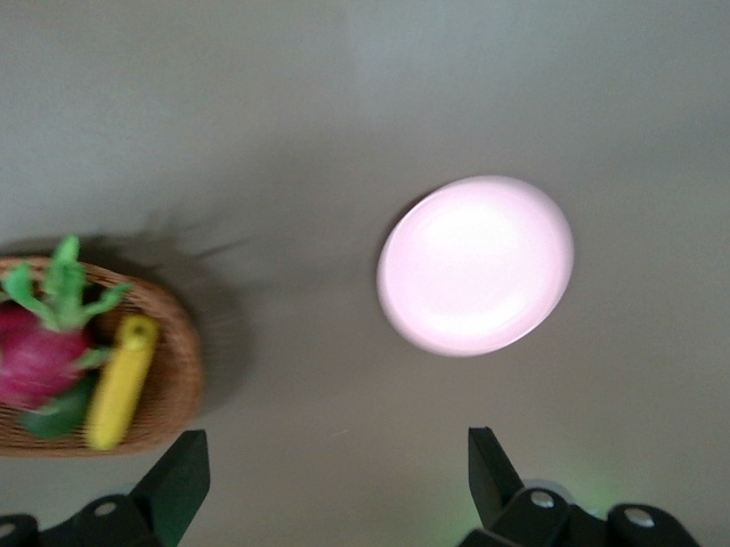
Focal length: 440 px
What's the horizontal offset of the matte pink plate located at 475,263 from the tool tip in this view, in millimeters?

right: 131 millimeters

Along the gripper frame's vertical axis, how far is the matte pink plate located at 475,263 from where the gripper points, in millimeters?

up: 35 millimeters

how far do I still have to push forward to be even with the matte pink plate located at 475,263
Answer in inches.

about 12.7 inches

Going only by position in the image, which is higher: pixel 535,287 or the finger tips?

pixel 535,287

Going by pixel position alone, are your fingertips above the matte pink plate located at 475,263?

no

